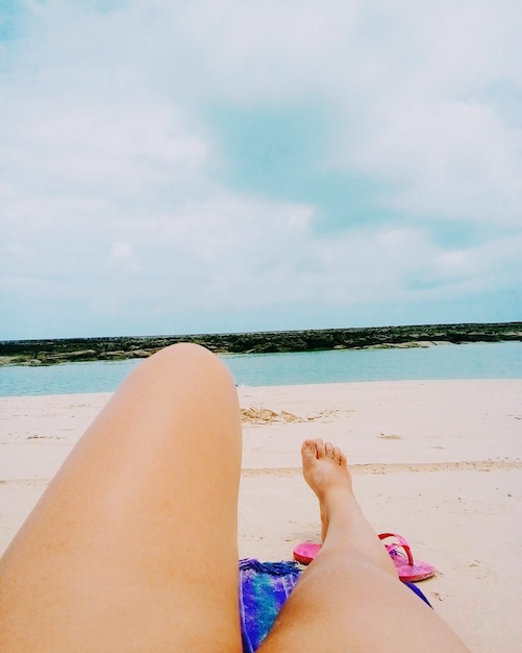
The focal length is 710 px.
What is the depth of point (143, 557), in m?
0.724
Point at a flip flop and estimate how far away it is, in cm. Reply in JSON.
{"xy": [397, 558], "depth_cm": 127.4}
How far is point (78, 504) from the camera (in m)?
0.742
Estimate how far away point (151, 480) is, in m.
0.761
